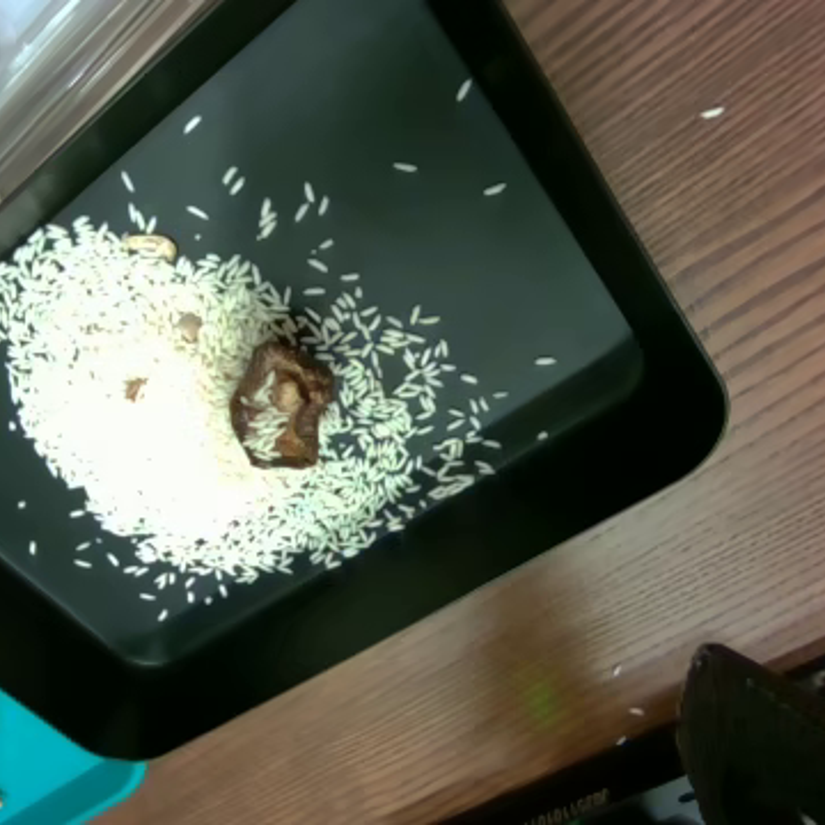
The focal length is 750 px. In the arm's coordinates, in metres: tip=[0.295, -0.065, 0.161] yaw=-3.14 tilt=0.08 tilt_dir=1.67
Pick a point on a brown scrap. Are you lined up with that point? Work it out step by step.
Brown scrap: at (280, 402)
Where the gripper would land: (320, 269)
Gap right in the picture ≈ -0.013 m
Gap up in the picture ≈ -0.037 m
Picture right, in the arm's axes = (cos(yaw), sin(yaw)) = (cos(-3.14), sin(-3.14)) = (-1.000, -0.002)
Picture up, in the arm's axes = (-sin(yaw), cos(yaw)) = (0.002, -1.000)
Move = gap right * picture right + gap up * picture up = -0.013 * (-1.000, -0.002) + (-0.037) * (0.002, -1.000) = (0.013, 0.037) m
Goal = tip + move = (0.295, -0.065) + (0.013, 0.037) = (0.308, -0.028) m
Distance to move = sqrt(0.013^2 + 0.037^2) = 0.039 m
Lined up (within 0.02 m)? 0.039 >= 0.02, so no
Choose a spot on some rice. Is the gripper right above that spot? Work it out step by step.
Rice: at (168, 459)
Where the gripper would land: (320, 269)
Gap right in the picture ≈ -0.055 m
Gap up in the picture ≈ -0.071 m
Picture right, in the arm's axes = (cos(yaw), sin(yaw)) = (cos(-3.14), sin(-3.14)) = (-1.000, -0.002)
Picture up, in the arm's axes = (-sin(yaw), cos(yaw)) = (0.002, -1.000)
Move = gap right * picture right + gap up * picture up = -0.055 * (-1.000, -0.002) + (-0.071) * (0.002, -1.000) = (0.055, 0.071) m
Goal = tip + move = (0.295, -0.065) + (0.055, 0.071) = (0.350, 0.006) m
Distance to move = sqrt(0.055^2 + 0.071^2) = 0.090 m
Lined up (within 0.02 m)? 0.090 >= 0.02, so no
